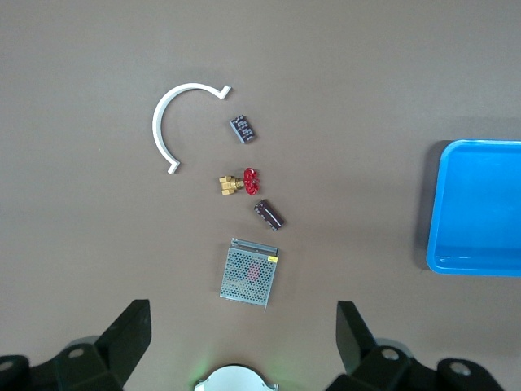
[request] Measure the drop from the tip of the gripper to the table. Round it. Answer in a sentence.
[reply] To bring its tips level with the table, the hand must descend 48 cm.
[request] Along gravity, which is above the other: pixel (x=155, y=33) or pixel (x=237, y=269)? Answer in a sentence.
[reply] Of pixel (x=155, y=33) and pixel (x=237, y=269), pixel (x=237, y=269) is higher.
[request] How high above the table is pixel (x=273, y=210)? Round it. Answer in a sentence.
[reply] Measured up from the table, pixel (x=273, y=210) is at 2 cm.
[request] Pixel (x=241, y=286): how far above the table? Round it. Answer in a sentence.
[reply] Pixel (x=241, y=286) is 3 cm above the table.
